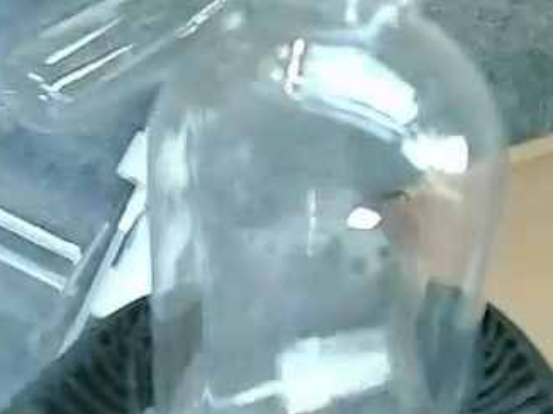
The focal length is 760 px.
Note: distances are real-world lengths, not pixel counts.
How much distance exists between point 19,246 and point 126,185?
43 mm

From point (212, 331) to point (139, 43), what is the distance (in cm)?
18.5

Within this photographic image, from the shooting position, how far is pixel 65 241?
282 millimetres

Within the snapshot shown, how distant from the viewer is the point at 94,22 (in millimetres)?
286

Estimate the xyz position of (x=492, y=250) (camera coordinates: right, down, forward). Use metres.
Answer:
(0.083, 0.017, 0.294)

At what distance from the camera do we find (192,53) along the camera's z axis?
0.288 meters

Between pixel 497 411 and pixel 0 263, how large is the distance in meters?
0.221

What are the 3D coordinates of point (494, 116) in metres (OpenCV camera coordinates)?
(0.085, -0.035, 0.295)

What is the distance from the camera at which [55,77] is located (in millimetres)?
284

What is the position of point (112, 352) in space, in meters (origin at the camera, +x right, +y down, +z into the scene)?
(-0.024, 0.021, 0.113)

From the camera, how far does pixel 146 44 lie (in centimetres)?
28.7

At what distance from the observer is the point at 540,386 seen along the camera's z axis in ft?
0.335

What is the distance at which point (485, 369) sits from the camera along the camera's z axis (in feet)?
0.358

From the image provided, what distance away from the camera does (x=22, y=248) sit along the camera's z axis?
0.281 meters

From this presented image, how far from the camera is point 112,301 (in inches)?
11.11
